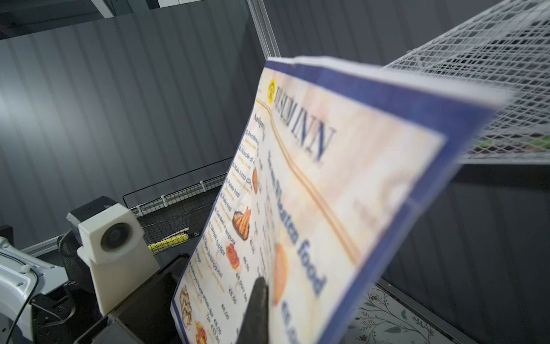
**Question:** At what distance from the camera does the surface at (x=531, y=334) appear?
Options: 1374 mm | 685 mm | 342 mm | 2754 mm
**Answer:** 342 mm

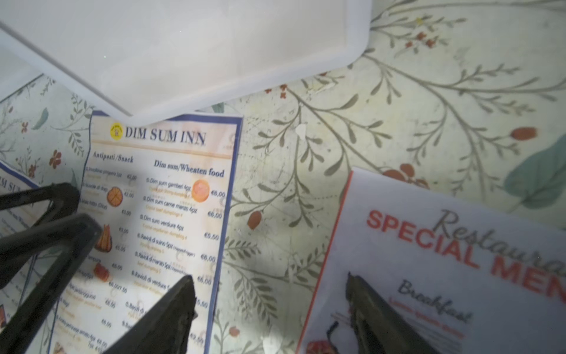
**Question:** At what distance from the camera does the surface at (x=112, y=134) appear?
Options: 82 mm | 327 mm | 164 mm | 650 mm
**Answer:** 164 mm

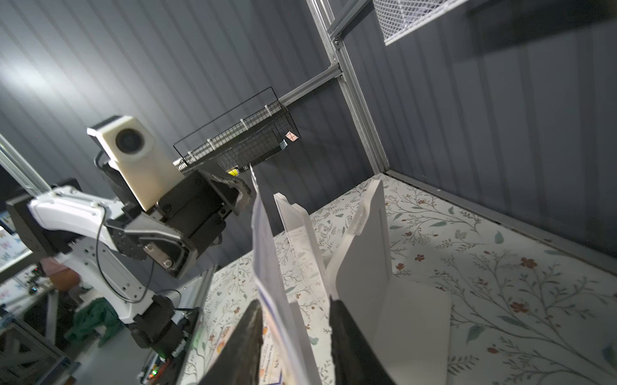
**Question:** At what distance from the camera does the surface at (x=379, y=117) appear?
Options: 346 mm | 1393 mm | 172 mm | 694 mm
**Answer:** 694 mm

